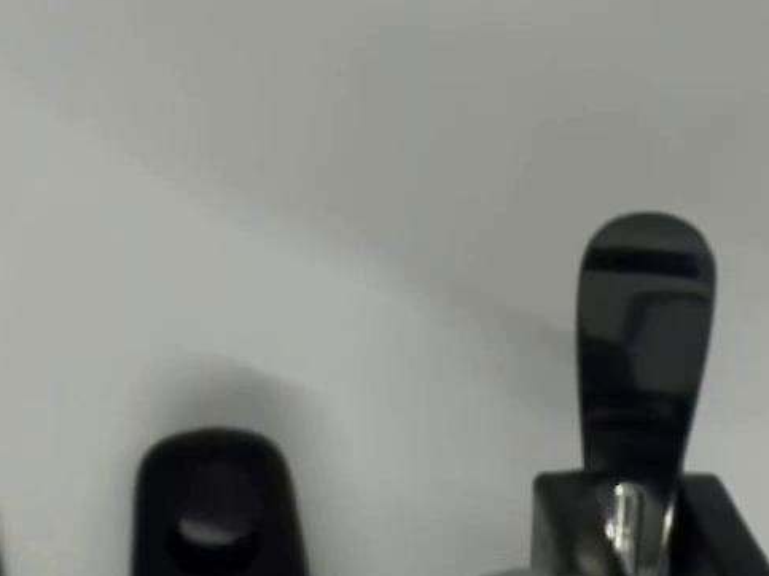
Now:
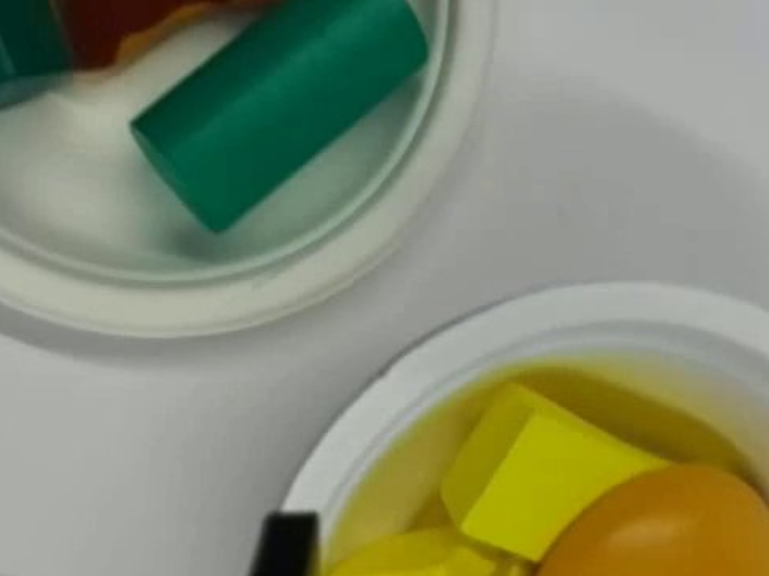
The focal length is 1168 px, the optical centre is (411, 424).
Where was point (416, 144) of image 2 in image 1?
out of view
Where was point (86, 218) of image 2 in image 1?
out of view
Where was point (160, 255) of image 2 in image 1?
out of view
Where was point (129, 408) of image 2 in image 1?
out of view
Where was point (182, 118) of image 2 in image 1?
out of view
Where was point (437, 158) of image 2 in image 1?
out of view
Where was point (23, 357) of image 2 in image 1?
out of view
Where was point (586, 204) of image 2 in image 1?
out of view
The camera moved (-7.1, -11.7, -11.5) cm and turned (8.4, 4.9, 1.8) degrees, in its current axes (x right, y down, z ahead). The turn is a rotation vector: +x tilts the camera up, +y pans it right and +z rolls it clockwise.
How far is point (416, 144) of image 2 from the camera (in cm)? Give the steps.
Match in image 1: out of view, so can't triangulate
Depth by eye ≈ 27.0 cm
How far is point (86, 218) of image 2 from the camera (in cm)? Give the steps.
Match in image 1: out of view, so can't triangulate
Depth by eye ≈ 26.4 cm
